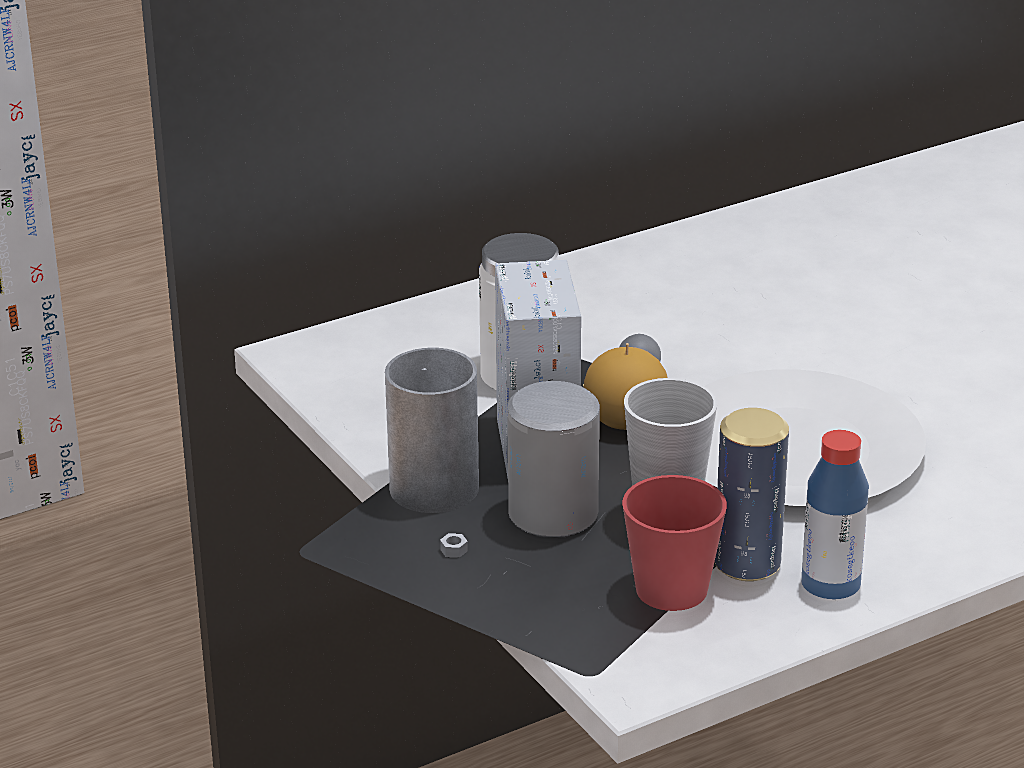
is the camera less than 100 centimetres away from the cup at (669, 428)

No.

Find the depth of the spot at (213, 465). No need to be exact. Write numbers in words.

Two hundred forty centimetres.

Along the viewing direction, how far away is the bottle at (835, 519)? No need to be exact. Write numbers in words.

One hundred eighty-three centimetres.

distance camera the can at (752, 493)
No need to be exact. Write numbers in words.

One hundred eighty-four centimetres.

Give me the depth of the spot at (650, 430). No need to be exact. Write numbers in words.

One hundred eighty-eight centimetres.

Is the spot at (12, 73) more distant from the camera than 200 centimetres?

Yes.

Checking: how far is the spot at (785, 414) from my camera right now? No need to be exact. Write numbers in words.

Two hundred ten centimetres.

